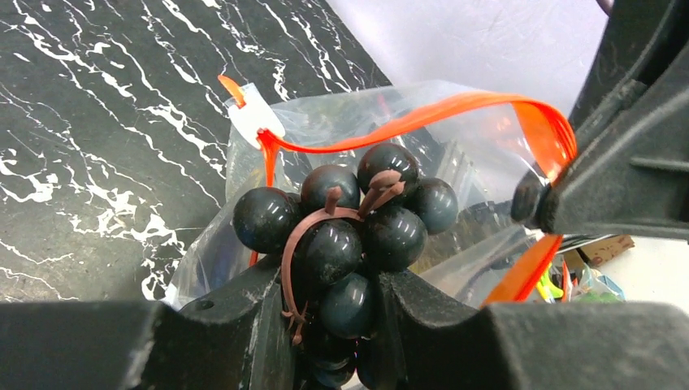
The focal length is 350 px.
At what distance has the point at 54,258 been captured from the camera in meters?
0.253

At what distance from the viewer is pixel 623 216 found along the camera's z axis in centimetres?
11.0

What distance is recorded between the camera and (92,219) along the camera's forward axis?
0.275 m

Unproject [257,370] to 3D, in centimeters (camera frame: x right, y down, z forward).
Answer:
(-1.7, 3.6, 7.4)

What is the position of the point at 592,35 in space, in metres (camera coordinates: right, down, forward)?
(0.381, -0.245, 0.520)

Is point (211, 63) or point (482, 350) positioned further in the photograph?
point (211, 63)

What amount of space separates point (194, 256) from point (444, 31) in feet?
1.785

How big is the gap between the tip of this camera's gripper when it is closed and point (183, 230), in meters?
0.220

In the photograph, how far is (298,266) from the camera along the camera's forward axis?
0.106 m

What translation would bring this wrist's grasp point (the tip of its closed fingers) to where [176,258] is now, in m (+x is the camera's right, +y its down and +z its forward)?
(-0.140, 0.034, 0.158)

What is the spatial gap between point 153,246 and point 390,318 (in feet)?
0.891

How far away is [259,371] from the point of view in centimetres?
7.6

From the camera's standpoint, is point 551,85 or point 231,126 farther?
point 551,85

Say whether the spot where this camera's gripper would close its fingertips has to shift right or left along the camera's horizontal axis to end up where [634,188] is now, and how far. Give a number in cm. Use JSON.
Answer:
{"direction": "right", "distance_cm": 9.5}

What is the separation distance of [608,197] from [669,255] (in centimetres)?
293.5

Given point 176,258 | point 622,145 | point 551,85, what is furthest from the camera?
point 551,85

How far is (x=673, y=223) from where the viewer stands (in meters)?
0.123

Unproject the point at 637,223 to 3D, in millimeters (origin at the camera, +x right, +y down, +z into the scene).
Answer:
(98, 8, 113)

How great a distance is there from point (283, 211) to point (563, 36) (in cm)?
61.5

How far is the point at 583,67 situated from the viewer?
548 mm

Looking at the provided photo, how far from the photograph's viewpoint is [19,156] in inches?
10.22

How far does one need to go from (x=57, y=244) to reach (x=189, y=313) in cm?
25.9

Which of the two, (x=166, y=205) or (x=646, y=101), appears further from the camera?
(x=166, y=205)

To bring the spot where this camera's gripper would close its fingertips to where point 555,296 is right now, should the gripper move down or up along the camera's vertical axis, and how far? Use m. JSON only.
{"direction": "down", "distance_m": 0.198}

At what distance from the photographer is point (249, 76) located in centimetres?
43.5

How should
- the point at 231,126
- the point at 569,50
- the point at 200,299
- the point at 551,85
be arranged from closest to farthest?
the point at 200,299 < the point at 231,126 < the point at 569,50 < the point at 551,85

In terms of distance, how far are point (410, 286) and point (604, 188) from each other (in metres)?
0.065
